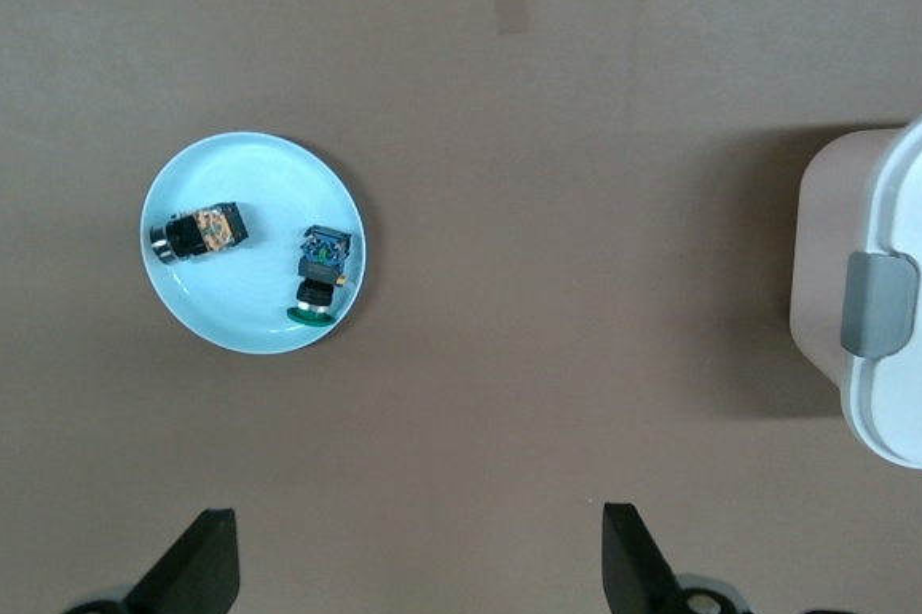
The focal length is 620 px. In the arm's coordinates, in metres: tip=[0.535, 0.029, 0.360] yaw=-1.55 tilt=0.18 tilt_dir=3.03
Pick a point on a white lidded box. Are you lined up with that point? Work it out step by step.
White lidded box: pixel (905, 295)
Spot straight below the gripper: (459, 241)
Error right in the image ≈ 0.269 m
Error up in the image ≈ -0.007 m
Image right, in the arm's axes = (cos(yaw), sin(yaw)) = (cos(-1.55), sin(-1.55)) = (0.021, -1.000)
Image up, in the arm's axes = (-sin(yaw), cos(yaw)) = (1.000, 0.021)
Move = error right × image right + error up × image up = 0.269 × (0.021, -1.000) + (-0.007) × (1.000, 0.021) = (-0.001, -0.269) m
Target = tip + move = (0.535, 0.029) + (-0.001, -0.269) = (0.534, -0.240) m
Distance to move = √((-0.001)² + (-0.269)²) = 0.269 m
Lined up (within 0.02 m)? 0.269 ≥ 0.02, so no
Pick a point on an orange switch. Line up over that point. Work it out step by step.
Orange switch: pixel (201, 233)
Spot straight below the gripper: (459, 241)
Error right in the image ≈ -0.204 m
Error up in the image ≈ 0.017 m
Image right, in the arm's axes = (cos(yaw), sin(yaw)) = (cos(-1.55), sin(-1.55)) = (0.021, -1.000)
Image up, in the arm's axes = (-sin(yaw), cos(yaw)) = (1.000, 0.021)
Move = error right × image right + error up × image up = -0.204 × (0.021, -1.000) + 0.017 × (1.000, 0.021) = (0.013, 0.204) m
Target = tip + move = (0.535, 0.029) + (0.013, 0.204) = (0.548, 0.233) m
Distance to move = √(0.013² + 0.204²) = 0.204 m
Lined up to begin with (within 0.02 m)? 0.204 ≥ 0.02, so no
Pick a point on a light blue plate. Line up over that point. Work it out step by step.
Light blue plate: pixel (249, 318)
Spot straight below the gripper: (459, 241)
Error right in the image ≈ -0.183 m
Error up in the image ≈ -0.062 m
Image right, in the arm's axes = (cos(yaw), sin(yaw)) = (cos(-1.55), sin(-1.55)) = (0.021, -1.000)
Image up, in the arm's axes = (-sin(yaw), cos(yaw)) = (1.000, 0.021)
Move = error right × image right + error up × image up = -0.183 × (0.021, -1.000) + (-0.062) × (1.000, 0.021) = (-0.066, 0.182) m
Target = tip + move = (0.535, 0.029) + (-0.066, 0.182) = (0.469, 0.211) m
Distance to move = √((-0.066)² + 0.182²) = 0.194 m
Lined up to begin with (within 0.02 m)? 0.194 ≥ 0.02, so no
